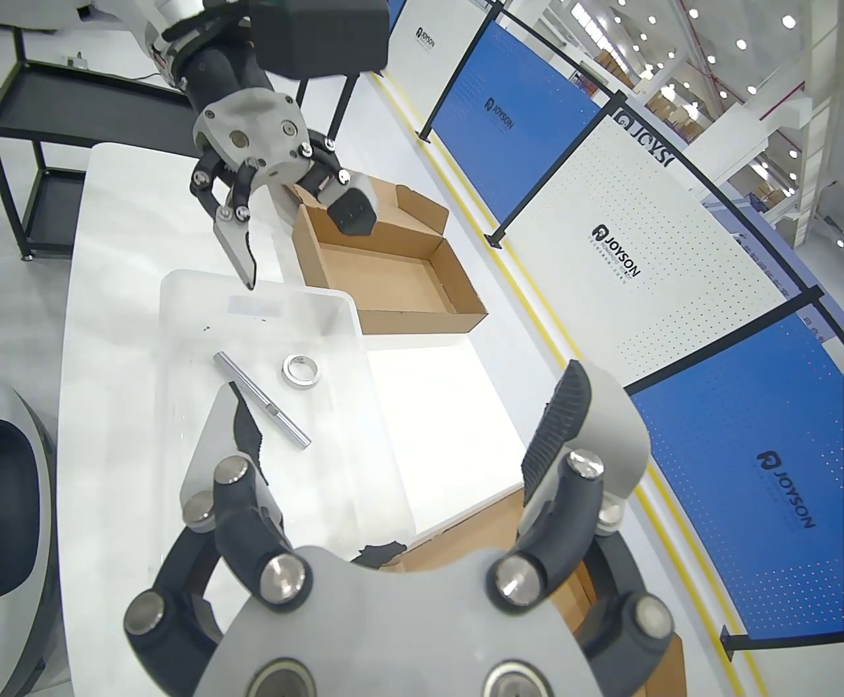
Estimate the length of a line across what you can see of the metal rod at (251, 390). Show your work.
Actual size: about 14.6 cm
Edges: (215, 354), (307, 446)
Apparent size = sqrt((307 - 215)^2 + (446 - 354)^2) = 130 px
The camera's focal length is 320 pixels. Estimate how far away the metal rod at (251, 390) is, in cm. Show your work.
Distance from the camera = focal length * actual size / apparent size = 320 * 14.6 / 130 = 35.9 cm
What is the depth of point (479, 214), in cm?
222.8
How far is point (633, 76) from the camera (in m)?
4.273
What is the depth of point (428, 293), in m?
0.642
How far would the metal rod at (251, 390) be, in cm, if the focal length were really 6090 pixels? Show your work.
Distance from the camera = focal length * actual size / apparent size = 6090 * 14.6 / 130 = 684.0 cm
